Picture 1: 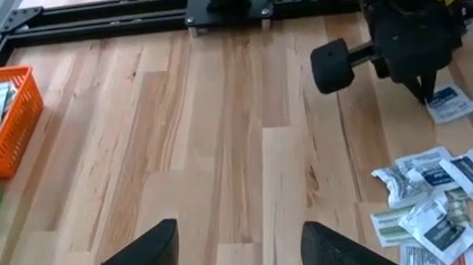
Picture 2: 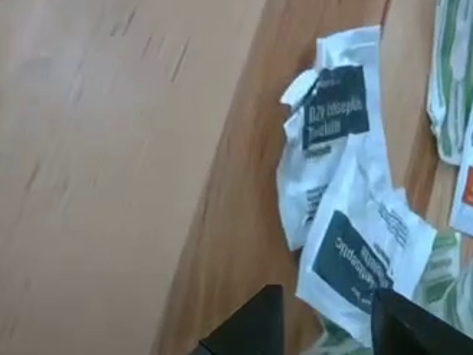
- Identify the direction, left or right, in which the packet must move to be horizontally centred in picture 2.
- Left
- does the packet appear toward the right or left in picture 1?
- Right
